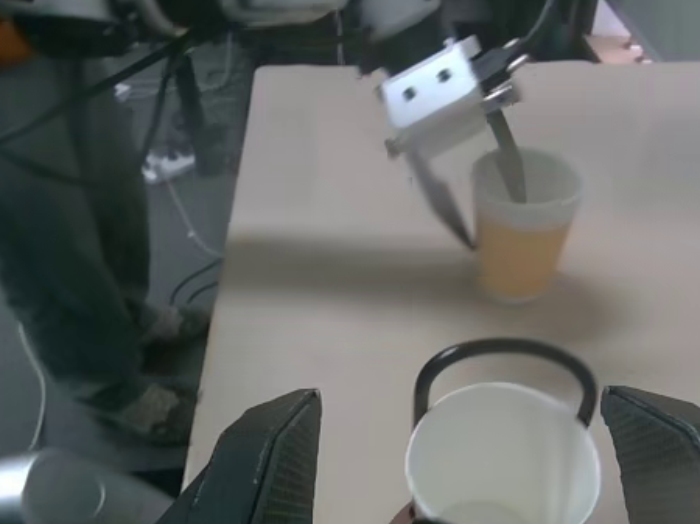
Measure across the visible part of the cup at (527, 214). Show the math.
Real span ~ 9.8 cm
Edge pixels: (527, 148), (527, 300)
Apparent span = 300 - 148 = 152 px
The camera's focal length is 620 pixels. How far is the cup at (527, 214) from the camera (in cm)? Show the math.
Depth = focal length * real span / apparent span = 620 * 9.8 / 152 = 40.0 cm
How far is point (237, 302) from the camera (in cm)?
41.8
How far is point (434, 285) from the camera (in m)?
0.431
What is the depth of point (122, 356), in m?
1.066
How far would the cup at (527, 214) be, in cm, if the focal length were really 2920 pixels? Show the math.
Depth = focal length * real span / apparent span = 2920 * 9.8 / 152 = 188.3 cm
